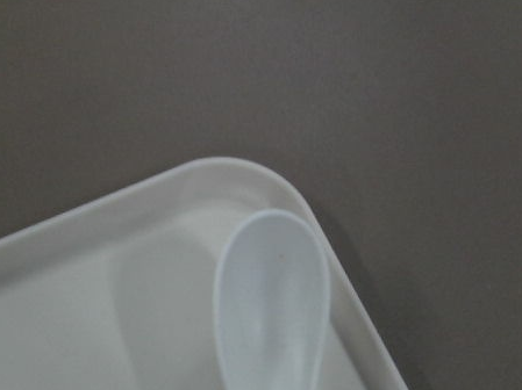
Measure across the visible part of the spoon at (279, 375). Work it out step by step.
Real size ≈ 3.4 cm
Opposite edges: (221, 375), (320, 375)
Apparent size = 320 - 221 = 99 px
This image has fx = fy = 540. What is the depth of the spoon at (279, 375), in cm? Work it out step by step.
Depth = focal length · real size / apparent size = 540 · 3.4 / 99 = 18.5 cm
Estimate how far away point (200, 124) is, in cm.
21.2
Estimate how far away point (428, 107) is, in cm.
22.4
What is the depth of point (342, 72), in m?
0.224
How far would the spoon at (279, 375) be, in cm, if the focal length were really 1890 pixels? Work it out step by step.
Depth = focal length · real size / apparent size = 1890 · 3.4 / 99 = 64.9 cm
